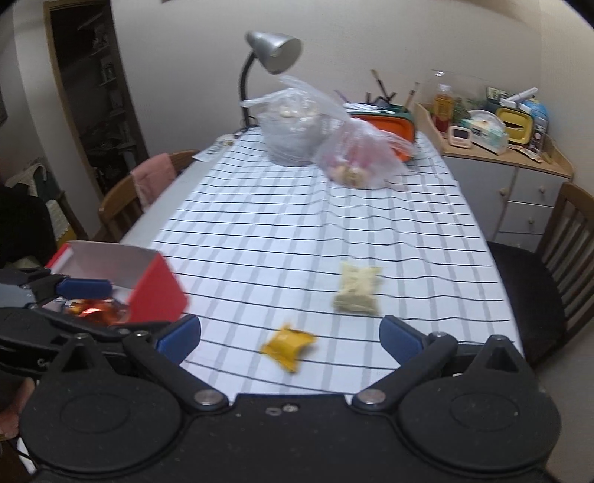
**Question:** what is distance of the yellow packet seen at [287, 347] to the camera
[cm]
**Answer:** 32.3 cm

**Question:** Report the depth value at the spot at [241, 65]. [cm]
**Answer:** 88.8 cm

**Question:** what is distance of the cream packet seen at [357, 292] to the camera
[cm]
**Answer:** 35.4 cm

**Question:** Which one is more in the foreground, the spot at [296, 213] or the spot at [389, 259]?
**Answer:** the spot at [389, 259]

